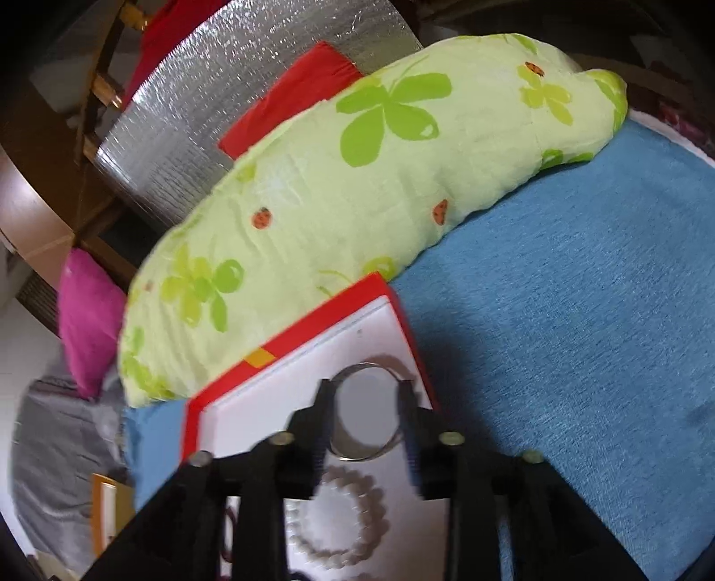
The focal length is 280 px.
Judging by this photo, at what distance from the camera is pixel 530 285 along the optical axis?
14.5 cm

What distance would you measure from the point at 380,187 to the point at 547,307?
130 millimetres

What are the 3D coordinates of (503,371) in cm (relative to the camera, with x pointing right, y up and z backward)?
(7.5, -3.0, -13.0)

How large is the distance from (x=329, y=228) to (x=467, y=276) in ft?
0.338

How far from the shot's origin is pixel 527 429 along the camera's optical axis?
0.108 metres

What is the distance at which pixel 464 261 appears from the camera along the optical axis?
183mm

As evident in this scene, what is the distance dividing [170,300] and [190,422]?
0.146 metres

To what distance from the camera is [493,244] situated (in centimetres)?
17.5

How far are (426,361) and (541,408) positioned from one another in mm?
74

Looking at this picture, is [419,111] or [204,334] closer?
[419,111]

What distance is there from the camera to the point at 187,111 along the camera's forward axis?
19.25 inches

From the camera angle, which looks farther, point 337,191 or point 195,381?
point 195,381

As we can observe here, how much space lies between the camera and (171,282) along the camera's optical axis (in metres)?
0.274

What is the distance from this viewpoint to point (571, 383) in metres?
0.105

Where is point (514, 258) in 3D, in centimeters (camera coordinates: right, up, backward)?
(10.1, 3.8, -16.0)

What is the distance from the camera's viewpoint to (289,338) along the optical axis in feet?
0.680

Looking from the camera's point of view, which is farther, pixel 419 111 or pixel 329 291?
pixel 329 291
